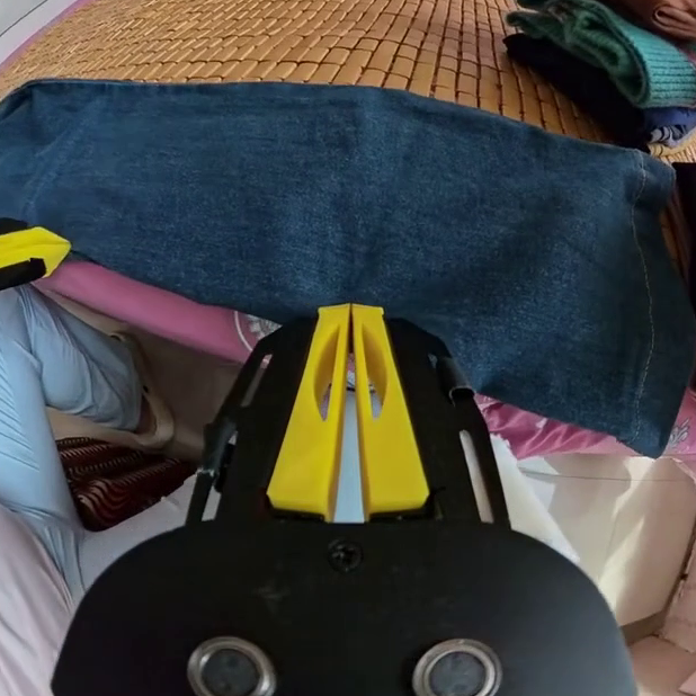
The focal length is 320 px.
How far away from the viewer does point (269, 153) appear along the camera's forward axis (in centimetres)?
24.2

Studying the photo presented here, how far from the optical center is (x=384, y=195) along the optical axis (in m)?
0.235

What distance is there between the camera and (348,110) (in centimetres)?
24.1

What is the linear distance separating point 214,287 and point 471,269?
20.2cm

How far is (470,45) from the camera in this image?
31.8cm

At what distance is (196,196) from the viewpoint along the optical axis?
241 millimetres

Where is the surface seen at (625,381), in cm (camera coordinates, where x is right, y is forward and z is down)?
(23.5, 20.7, 3.5)

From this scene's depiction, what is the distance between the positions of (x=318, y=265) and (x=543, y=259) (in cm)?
18.1

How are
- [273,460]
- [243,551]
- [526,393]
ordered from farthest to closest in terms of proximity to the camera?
1. [526,393]
2. [273,460]
3. [243,551]

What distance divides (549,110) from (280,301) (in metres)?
0.407

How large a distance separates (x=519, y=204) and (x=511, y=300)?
0.301 ft

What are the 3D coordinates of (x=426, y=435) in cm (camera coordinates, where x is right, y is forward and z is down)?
(1.9, 7.3, 2.1)

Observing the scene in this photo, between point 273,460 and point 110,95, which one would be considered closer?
point 273,460

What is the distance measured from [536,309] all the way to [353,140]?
8.24 inches

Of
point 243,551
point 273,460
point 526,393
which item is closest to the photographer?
point 243,551

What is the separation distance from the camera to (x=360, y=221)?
23.4cm

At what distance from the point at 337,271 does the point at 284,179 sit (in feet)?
0.316

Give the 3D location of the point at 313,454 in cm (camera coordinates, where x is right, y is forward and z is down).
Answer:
(-0.8, 7.1, 2.4)

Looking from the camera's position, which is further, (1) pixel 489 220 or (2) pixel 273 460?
(1) pixel 489 220

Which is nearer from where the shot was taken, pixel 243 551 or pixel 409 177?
pixel 243 551

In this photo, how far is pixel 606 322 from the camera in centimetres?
21.7

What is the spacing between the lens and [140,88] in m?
0.250

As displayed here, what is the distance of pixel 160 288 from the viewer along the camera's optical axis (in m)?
0.262
